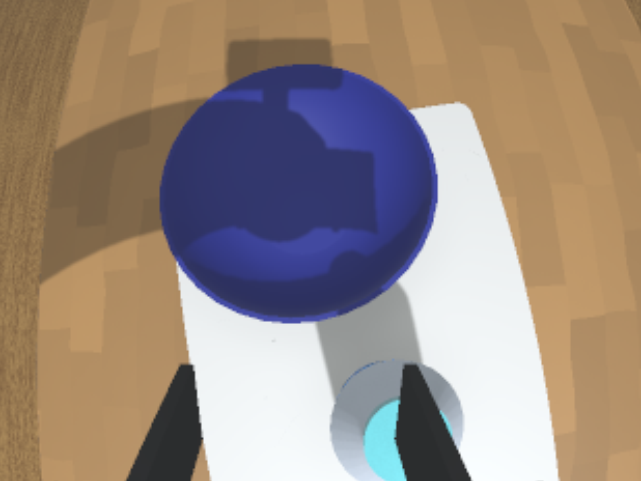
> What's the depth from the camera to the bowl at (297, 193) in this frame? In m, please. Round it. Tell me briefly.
0.30 meters, roughly.
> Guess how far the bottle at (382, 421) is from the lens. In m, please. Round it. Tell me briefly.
Roughly 0.14 meters from the viewpoint.
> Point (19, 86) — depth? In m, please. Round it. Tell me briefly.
Approximately 1.54 meters.
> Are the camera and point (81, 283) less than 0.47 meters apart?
Yes
